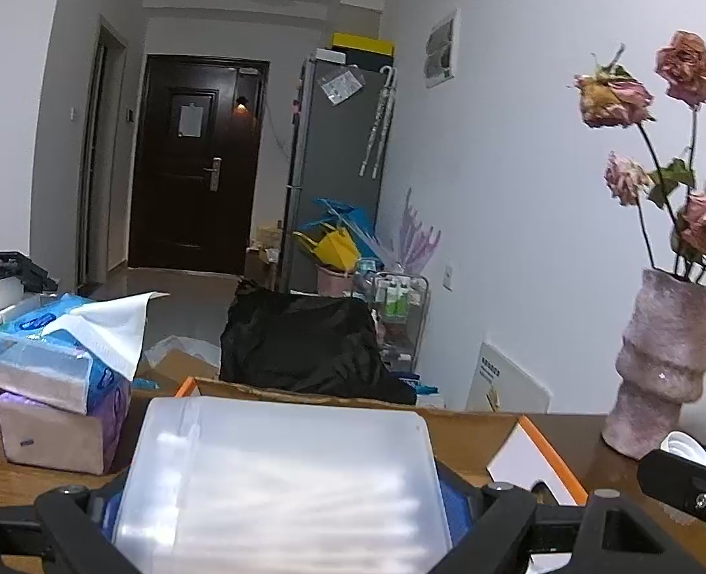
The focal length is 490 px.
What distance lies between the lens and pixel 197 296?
374.2 cm

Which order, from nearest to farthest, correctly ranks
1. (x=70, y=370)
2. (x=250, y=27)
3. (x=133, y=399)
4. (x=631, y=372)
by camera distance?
(x=70, y=370), (x=133, y=399), (x=631, y=372), (x=250, y=27)

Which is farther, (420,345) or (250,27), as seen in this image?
(250,27)

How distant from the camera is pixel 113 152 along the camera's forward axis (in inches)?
143.85

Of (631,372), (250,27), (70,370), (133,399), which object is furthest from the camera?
(250,27)

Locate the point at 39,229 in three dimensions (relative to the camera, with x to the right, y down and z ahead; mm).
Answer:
(-1733, -367, 2337)

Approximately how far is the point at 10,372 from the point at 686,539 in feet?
2.195

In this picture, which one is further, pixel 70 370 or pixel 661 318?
pixel 661 318

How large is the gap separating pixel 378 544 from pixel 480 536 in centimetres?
3.0

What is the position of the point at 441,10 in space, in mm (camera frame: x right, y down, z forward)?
(482, -1393, 2164)

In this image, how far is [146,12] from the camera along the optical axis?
3.856m

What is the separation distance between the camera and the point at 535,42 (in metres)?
1.376

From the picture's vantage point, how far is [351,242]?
2.650 m

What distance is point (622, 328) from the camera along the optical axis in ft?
3.192

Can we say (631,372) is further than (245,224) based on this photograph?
No

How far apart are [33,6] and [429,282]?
8.273ft

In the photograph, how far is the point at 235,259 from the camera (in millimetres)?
4644

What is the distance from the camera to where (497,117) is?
1643 mm

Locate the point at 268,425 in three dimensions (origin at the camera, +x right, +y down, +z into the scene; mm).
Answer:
(-22, 36, 124)

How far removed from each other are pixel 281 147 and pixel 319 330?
3.347 meters

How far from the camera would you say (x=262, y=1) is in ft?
12.946

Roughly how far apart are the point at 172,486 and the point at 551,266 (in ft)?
4.336

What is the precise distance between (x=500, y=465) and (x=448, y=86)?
6.467 ft
